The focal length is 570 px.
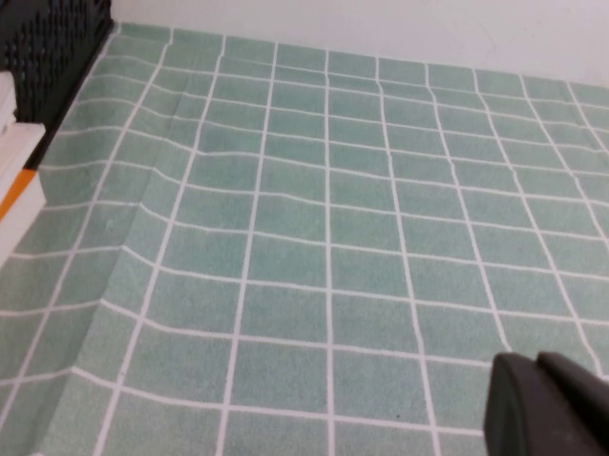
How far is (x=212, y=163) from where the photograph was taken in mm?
390

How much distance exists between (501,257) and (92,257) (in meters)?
0.243

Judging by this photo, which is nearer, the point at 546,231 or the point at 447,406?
the point at 447,406

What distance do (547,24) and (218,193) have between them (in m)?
0.375

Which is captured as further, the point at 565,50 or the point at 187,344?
the point at 565,50

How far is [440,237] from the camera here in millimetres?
372

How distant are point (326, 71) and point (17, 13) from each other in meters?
0.276

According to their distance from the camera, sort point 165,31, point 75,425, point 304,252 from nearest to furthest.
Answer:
point 75,425, point 304,252, point 165,31

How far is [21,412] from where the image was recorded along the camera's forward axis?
0.231 meters

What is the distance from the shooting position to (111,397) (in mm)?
244

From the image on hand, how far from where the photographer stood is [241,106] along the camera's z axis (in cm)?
45.5

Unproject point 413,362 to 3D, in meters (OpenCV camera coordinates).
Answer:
(0.055, 0.068, 0.290)

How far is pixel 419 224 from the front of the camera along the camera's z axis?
0.378m

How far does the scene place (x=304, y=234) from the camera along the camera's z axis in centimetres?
35.2

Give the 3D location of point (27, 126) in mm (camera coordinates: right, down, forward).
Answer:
(-140, -51, 292)

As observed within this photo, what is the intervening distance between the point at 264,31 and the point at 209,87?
0.107m

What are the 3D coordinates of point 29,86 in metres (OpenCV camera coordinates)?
(-0.158, -0.082, 0.334)

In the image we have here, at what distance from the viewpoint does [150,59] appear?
48.2 cm

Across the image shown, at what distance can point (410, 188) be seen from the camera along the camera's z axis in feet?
1.338

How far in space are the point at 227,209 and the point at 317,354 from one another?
0.117 m

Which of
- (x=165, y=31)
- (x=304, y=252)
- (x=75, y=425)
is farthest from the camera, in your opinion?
(x=165, y=31)

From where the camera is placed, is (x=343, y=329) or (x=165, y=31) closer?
(x=343, y=329)

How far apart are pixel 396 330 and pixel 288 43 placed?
339 mm
